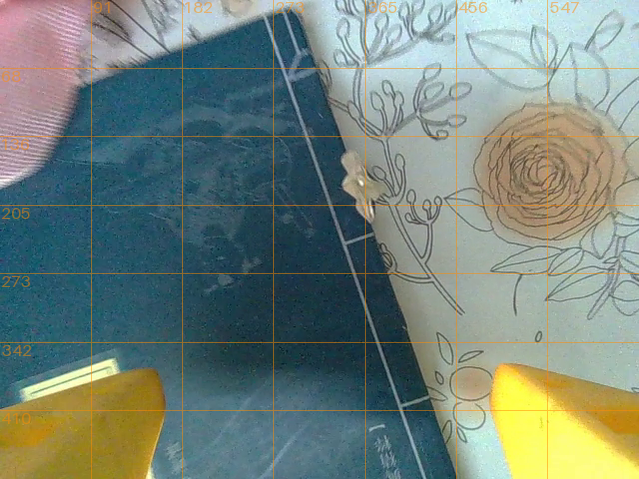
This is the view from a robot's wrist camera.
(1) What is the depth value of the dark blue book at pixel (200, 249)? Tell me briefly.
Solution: It's 11.6 cm away.
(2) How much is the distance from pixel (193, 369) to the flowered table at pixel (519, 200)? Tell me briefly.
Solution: Roughly 10.7 cm.
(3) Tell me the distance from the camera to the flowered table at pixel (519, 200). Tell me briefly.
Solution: Roughly 11.1 cm from the viewpoint.
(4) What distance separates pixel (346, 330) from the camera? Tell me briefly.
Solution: Looks like 11.5 cm.
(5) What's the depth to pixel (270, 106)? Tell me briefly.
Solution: It's 11.5 cm away.
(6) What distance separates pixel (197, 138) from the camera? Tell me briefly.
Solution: It's about 11.6 cm away.
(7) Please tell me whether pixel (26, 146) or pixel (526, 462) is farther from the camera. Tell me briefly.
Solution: Pixel (26, 146), I'd say.
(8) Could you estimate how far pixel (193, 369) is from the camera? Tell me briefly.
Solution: I'd estimate 11.5 cm.
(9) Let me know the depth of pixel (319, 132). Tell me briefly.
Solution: It's roughly 11.5 cm from the lens.
